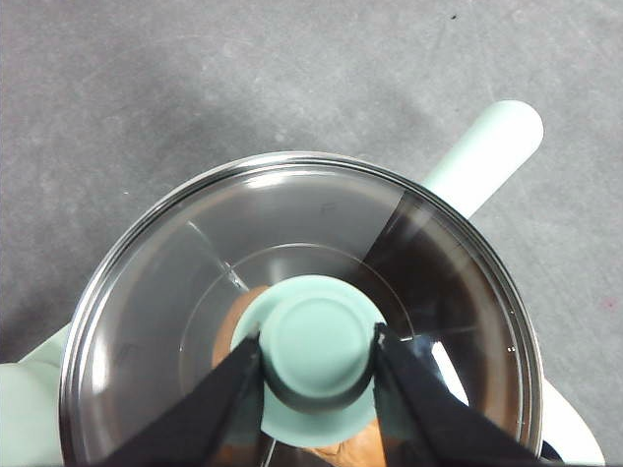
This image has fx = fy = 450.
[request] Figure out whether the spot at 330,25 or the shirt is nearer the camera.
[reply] not in view
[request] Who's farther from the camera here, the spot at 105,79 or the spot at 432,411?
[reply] the spot at 105,79
